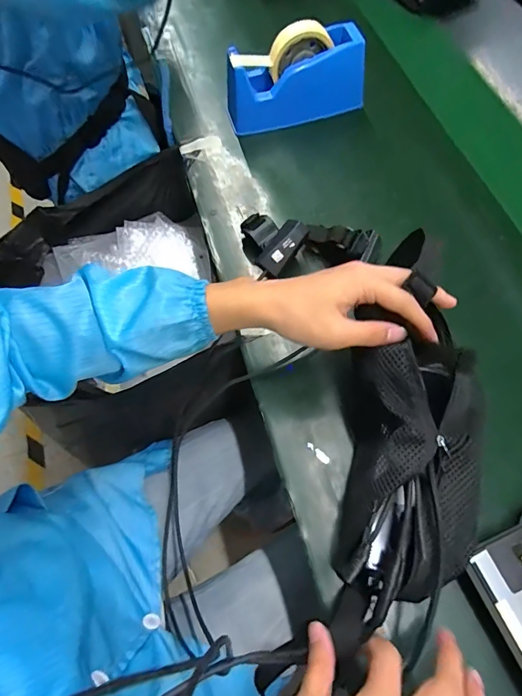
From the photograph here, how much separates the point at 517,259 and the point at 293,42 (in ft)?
1.349

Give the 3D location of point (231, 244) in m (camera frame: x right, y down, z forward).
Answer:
(-0.040, -0.138, 0.548)

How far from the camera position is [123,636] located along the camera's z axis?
1.424ft

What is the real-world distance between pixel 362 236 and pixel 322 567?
35.4 cm

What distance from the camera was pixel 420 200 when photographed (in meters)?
0.579

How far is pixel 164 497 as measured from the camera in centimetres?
57.4

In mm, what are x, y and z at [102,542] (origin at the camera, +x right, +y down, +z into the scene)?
(-201, 248, 527)

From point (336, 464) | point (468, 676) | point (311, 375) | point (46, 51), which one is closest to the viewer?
point (468, 676)

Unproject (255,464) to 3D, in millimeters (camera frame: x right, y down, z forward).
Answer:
(-9, 190, 673)

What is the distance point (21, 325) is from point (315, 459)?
11.67 inches

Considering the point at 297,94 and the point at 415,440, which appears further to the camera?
the point at 297,94

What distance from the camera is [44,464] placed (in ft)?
3.774

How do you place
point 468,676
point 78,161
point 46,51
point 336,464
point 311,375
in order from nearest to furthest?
point 468,676
point 336,464
point 311,375
point 46,51
point 78,161

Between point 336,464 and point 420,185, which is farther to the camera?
point 420,185

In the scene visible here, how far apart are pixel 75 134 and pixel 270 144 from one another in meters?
0.358

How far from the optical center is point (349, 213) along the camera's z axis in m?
0.574

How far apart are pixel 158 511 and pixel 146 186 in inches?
20.47

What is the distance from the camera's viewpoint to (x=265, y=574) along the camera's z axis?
551 mm

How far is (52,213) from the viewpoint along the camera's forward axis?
699mm

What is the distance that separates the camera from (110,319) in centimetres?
33.6

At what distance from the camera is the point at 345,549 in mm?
345

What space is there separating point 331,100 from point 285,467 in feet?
1.752
